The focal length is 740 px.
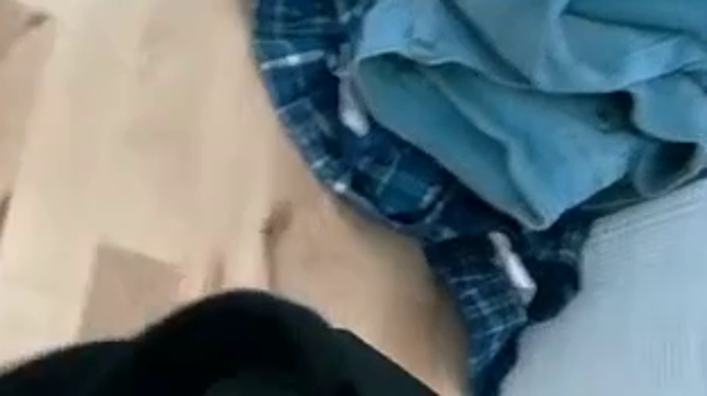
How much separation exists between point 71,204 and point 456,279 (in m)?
0.231

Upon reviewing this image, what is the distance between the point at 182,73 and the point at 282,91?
63mm

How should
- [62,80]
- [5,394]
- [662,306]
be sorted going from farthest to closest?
1. [662,306]
2. [62,80]
3. [5,394]

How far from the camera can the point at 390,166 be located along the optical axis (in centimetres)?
42.8

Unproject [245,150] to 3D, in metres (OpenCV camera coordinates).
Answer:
(-0.060, -0.026, 0.402)

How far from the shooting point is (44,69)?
0.334 metres

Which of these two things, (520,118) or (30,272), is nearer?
(30,272)

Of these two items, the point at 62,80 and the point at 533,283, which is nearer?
the point at 62,80

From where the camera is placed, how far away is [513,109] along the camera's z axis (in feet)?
1.320

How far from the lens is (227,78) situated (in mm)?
407

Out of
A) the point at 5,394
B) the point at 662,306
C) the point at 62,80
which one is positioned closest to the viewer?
the point at 5,394

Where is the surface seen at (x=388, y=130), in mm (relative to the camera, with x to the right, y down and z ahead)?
(18, -38, 430)

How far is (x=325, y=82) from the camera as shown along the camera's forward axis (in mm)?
433

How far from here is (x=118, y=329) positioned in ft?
1.062

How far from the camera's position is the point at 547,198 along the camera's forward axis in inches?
15.46

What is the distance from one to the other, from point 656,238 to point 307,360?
0.375m

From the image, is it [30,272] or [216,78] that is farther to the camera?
[216,78]

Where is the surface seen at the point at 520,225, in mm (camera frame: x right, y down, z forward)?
(90, 16, 428)

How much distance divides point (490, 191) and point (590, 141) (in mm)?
55

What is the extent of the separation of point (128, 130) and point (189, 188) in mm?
43

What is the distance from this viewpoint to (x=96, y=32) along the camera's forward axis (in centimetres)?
35.9

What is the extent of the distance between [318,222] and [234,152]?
0.210 ft

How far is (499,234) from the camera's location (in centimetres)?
42.1
